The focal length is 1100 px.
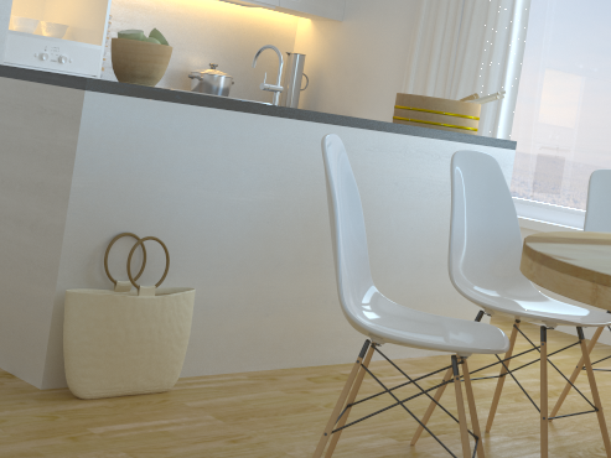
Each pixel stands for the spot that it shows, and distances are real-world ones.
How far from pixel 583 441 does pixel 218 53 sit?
375 cm

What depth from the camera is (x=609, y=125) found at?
5935 millimetres

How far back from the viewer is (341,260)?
276 cm

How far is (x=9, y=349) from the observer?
135 inches

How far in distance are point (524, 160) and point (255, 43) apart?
6.20 ft

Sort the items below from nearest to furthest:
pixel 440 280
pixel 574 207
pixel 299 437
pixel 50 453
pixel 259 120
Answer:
pixel 50 453 → pixel 299 437 → pixel 259 120 → pixel 440 280 → pixel 574 207

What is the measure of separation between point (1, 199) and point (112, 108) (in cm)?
52

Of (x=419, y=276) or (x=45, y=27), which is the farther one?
(x=45, y=27)

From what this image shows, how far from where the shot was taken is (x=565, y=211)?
6.08 meters

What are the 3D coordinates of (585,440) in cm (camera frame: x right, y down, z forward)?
(92, 69, 387)

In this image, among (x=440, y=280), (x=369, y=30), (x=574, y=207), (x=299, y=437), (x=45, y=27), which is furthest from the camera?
(x=369, y=30)

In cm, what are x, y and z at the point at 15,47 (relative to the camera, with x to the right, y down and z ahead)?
(-138, -86, 506)

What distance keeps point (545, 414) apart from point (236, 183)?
1.24 metres

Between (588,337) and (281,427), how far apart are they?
2.94 metres

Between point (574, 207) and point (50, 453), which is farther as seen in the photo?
point (574, 207)

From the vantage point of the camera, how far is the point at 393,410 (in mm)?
3806

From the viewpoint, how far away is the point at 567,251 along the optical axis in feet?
8.14

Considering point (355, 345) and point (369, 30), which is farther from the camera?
point (369, 30)

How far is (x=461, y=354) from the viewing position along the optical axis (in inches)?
103

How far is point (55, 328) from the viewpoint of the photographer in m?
3.30

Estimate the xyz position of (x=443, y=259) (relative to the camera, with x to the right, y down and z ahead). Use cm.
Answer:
(57, 12, 474)

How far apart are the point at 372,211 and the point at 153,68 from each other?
1.21 m

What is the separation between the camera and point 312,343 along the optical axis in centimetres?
421
